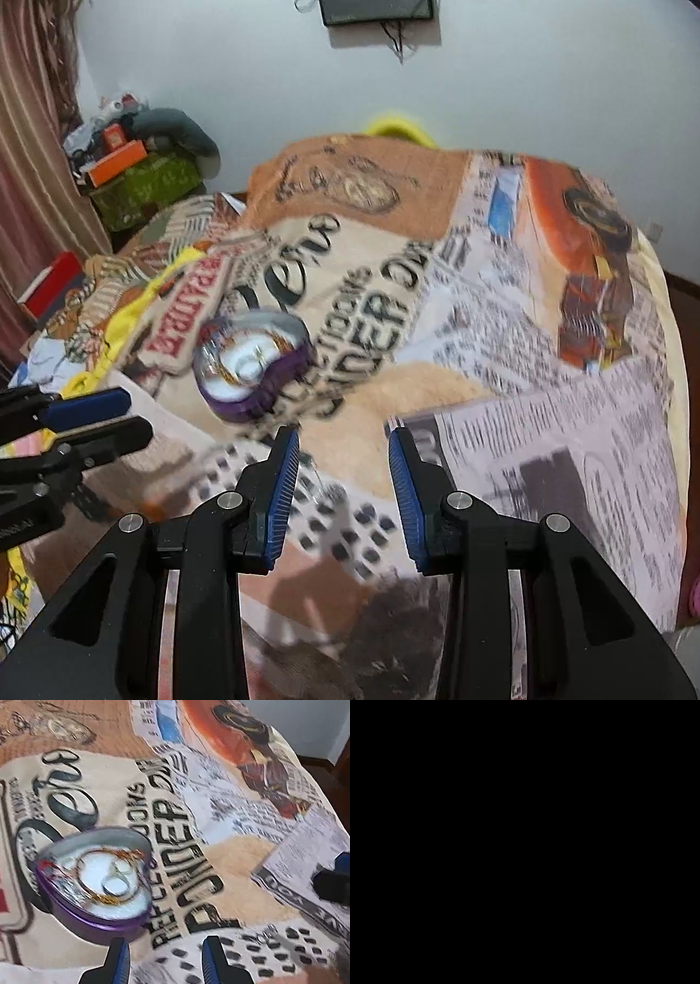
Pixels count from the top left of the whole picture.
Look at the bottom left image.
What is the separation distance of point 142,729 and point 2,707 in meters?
0.312

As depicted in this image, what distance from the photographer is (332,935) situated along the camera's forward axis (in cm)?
21.7

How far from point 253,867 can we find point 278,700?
66.77 inches

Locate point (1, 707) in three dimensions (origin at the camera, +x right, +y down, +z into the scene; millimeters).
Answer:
(-327, -269, 439)

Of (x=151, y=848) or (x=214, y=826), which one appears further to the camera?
(x=214, y=826)

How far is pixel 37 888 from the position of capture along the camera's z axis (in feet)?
0.721

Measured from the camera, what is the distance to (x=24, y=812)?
26.8 cm

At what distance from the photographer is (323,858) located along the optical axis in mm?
358

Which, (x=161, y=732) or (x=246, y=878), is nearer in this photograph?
(x=246, y=878)

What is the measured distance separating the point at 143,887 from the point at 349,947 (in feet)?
0.614

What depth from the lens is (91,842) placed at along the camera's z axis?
0.807ft

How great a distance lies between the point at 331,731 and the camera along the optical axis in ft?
6.196

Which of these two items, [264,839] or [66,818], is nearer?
[66,818]

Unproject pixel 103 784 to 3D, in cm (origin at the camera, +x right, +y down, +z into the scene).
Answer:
(-8.8, -7.2, 34.7)

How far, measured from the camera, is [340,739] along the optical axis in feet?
6.278

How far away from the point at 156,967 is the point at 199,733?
58.5 centimetres

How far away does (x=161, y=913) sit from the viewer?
0.767 ft
